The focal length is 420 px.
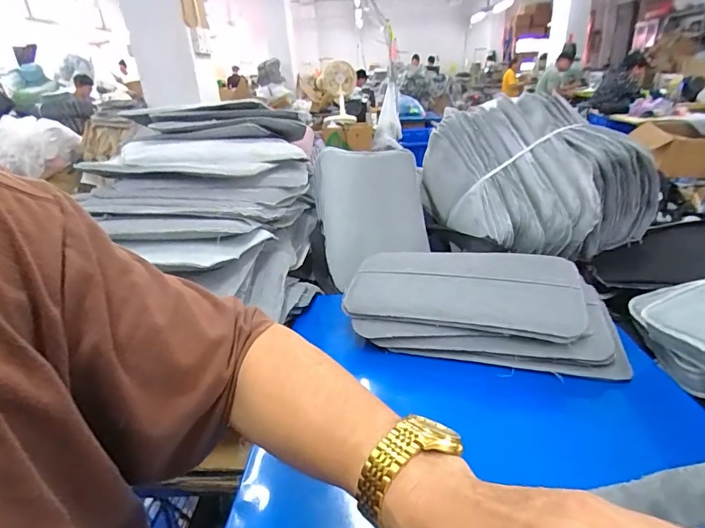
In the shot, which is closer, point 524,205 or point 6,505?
point 6,505

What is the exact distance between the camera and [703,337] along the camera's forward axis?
47.5 centimetres

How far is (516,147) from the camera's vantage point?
0.85m

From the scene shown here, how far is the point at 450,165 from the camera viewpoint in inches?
36.95

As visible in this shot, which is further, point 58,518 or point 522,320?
point 522,320

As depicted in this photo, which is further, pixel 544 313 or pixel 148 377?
pixel 544 313

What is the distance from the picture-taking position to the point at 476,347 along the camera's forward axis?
0.61 metres

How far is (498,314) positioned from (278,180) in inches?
19.74

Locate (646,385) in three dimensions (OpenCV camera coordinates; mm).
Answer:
(459, 190, 635)

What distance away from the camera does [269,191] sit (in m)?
0.81

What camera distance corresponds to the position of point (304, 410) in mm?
286

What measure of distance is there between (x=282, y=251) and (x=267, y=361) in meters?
0.47

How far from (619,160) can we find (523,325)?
0.41 metres

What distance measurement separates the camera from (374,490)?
0.23 m

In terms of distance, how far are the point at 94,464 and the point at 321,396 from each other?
0.453ft

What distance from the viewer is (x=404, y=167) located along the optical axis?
3.507ft

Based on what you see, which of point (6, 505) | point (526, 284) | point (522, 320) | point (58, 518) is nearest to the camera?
point (6, 505)

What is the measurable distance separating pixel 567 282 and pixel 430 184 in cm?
46.9

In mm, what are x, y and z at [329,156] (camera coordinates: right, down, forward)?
(-56, -274, 1080)

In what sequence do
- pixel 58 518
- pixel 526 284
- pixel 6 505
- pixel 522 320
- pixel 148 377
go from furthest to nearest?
1. pixel 526 284
2. pixel 522 320
3. pixel 148 377
4. pixel 58 518
5. pixel 6 505

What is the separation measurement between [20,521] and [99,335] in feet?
0.30

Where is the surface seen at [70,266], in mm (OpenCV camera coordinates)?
(-153, 1, 239)

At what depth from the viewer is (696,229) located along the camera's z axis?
2.666 ft
